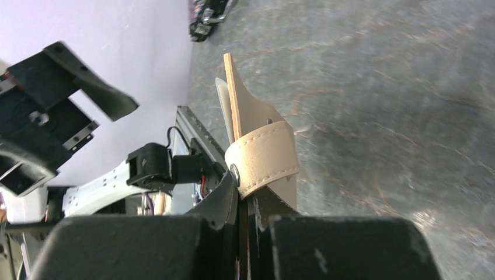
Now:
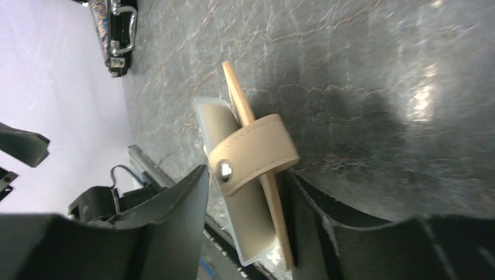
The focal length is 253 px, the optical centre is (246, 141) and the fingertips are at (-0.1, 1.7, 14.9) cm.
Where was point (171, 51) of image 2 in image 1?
[281, 45]
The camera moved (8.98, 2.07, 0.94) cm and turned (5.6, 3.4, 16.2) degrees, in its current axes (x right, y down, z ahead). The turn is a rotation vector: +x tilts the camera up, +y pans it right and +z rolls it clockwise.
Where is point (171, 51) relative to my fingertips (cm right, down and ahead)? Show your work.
Same point in image 1: (281, 45)
Lens distortion: small
Without the rotation = (281, 45) rotated by (-5.6, -3.4, -16.2) degrees = (241, 69)
Parallax in x = 241 - 171 = 70 px
Pixels from centre = 241 - 246 = -5 px
Depth = (focal length · move right - pixels from centre · move ahead) / parallax = (253 · 8.98 - (-5) · 0.94) / 70 = (2271.94 - (-4.7)) / 70 = 2276.64 / 70 = 32.5 cm
Right of the camera = (x - centre x) · depth / focal length = (171 - 246) · 32.5 / 253 = -9.6 cm
Down from the camera = (y - centre y) · depth / focal length = (51 - 141) · 32.5 / 253 = -11.6 cm
From the fingertips = (right, down, depth) - fingertips = (-9.6, -11.6, 32.5) - (-0.1, 1.7, 14.9) = (-9.5, -13.3, 17.6) cm
Would closing now pinch that exact spot? no
